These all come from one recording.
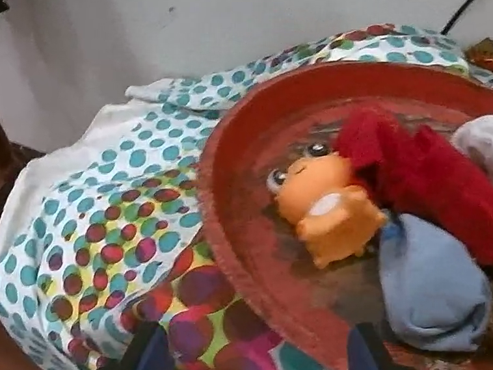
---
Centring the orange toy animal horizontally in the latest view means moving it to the left.
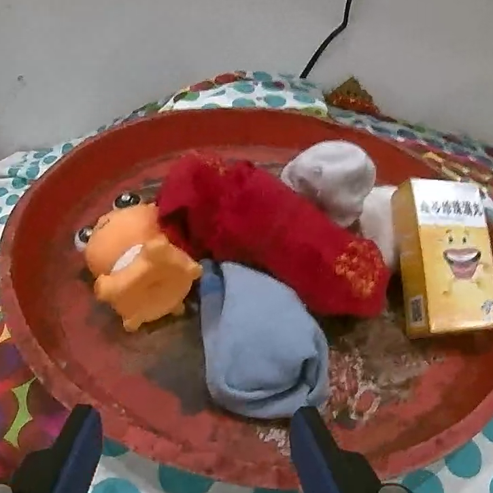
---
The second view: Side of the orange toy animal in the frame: left.
